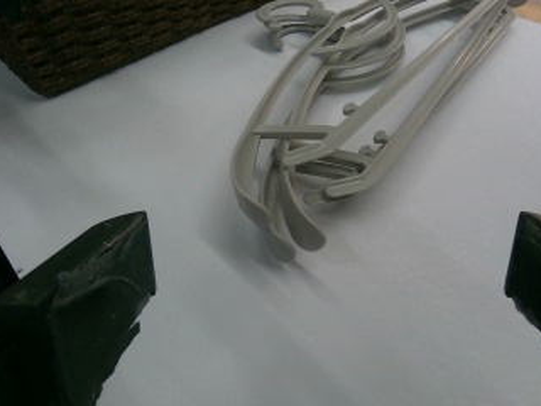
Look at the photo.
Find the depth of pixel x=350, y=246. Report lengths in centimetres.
Roughly 20.9 centimetres.
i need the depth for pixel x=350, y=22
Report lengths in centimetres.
Roughly 34.5 centimetres.
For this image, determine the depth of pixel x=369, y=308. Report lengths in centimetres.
Roughly 18.5 centimetres.
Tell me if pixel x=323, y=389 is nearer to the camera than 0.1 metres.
No.
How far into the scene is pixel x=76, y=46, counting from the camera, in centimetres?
Roughly 30.7 centimetres.
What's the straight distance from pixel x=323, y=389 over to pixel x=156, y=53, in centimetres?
Roughly 32.8 centimetres.
